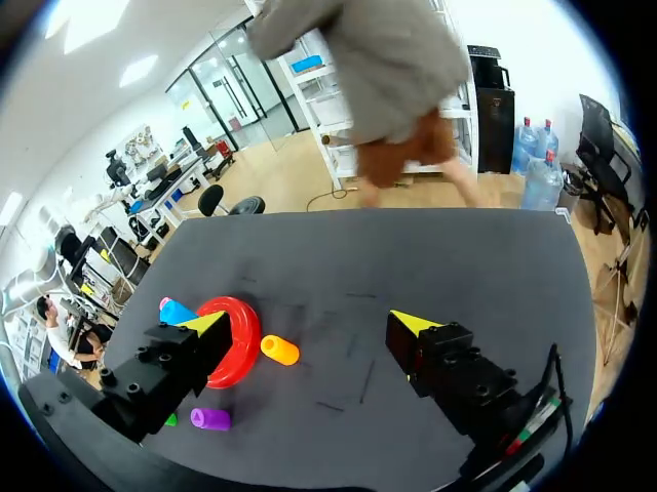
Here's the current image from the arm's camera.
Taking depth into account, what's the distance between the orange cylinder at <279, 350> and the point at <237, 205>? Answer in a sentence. The distance from the orange cylinder at <279, 350> to the point at <237, 205> is 1.40 m.
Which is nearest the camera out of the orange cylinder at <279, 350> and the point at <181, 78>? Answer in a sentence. Of the orange cylinder at <279, 350> and the point at <181, 78>, the camera is closer to the orange cylinder at <279, 350>.
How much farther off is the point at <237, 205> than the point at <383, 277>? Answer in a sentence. Behind the point at <383, 277>, at a greater camera distance, sits the point at <237, 205>, by 1.18 m.
